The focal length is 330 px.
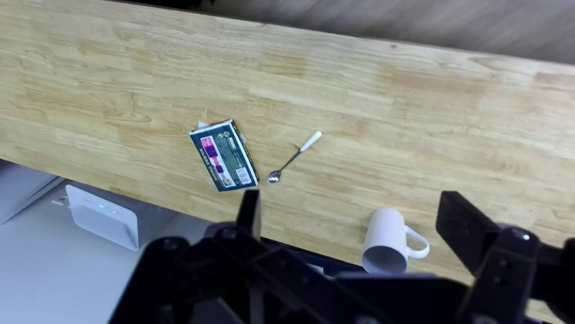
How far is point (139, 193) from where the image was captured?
92.8 cm

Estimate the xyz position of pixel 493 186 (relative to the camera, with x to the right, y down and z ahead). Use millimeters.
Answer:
(375, 42, 607)

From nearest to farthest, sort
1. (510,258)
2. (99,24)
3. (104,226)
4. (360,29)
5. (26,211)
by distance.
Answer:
(510,258) → (99,24) → (360,29) → (104,226) → (26,211)

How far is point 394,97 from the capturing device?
0.587 meters

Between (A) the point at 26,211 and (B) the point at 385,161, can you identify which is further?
(A) the point at 26,211

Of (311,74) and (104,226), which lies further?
(104,226)

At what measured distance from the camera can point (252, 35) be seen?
61.6 cm

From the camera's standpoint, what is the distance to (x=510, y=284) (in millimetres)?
84

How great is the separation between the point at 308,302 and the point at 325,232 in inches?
28.49

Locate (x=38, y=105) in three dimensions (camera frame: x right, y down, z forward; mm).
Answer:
(-674, -158, 888)

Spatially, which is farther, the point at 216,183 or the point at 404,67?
the point at 216,183

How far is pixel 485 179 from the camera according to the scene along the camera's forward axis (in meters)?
0.605

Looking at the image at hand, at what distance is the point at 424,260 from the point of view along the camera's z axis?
0.733 metres

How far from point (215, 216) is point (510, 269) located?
0.833 metres

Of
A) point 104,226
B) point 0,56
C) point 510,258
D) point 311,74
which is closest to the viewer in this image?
point 510,258

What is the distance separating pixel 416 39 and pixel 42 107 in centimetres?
120.9

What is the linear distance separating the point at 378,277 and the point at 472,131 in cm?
56.6

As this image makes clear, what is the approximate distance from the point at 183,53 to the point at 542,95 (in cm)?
64.5

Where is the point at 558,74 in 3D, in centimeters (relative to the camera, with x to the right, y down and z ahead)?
(40.5, -13.4, 49.6)

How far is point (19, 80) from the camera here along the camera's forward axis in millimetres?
868

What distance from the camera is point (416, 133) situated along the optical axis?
1.983 ft

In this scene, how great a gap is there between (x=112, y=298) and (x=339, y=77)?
122.9 centimetres

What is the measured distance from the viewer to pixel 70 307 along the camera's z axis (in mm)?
1229
